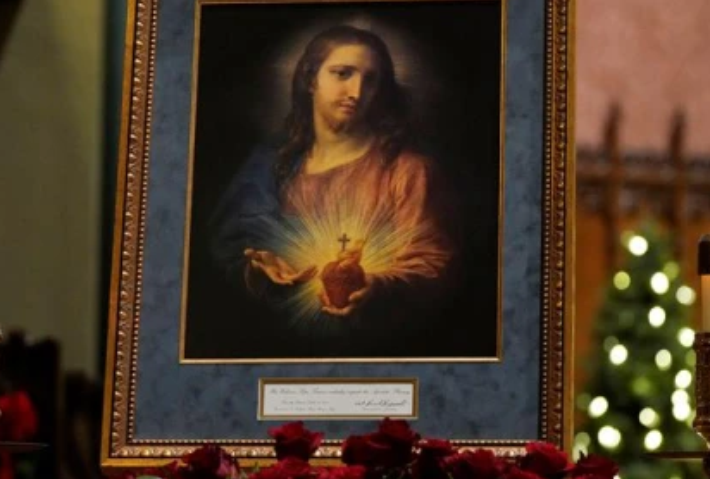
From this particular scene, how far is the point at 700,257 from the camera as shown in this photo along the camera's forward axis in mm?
2349

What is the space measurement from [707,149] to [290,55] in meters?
13.5

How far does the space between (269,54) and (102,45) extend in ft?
14.5

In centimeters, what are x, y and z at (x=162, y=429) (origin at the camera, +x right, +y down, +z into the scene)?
(-23, 23, 248)

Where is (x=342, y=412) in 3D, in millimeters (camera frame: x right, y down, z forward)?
(-16, 210, 2465)

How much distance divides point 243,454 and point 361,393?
162 mm

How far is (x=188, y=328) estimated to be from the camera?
2541 mm

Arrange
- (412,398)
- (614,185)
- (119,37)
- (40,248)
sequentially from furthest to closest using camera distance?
(614,185) > (40,248) > (119,37) > (412,398)

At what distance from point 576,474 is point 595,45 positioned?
13.8 metres

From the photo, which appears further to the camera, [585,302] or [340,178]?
[585,302]

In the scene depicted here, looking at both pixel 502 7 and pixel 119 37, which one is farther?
pixel 119 37

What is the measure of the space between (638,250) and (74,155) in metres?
5.77

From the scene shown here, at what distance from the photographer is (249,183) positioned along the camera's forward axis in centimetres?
258

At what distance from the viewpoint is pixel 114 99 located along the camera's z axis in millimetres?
5749

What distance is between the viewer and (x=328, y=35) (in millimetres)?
2621

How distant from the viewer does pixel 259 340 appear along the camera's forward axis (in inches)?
99.4

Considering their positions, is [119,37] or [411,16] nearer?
[411,16]

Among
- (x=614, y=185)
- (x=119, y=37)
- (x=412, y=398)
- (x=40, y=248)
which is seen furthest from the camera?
(x=614, y=185)

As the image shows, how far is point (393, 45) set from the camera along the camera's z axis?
260 centimetres

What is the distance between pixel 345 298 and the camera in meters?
2.52

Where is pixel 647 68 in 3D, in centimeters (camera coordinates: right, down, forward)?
(227, -133, 1575)

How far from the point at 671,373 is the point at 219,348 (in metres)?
9.48

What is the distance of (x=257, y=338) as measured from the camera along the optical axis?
252 cm
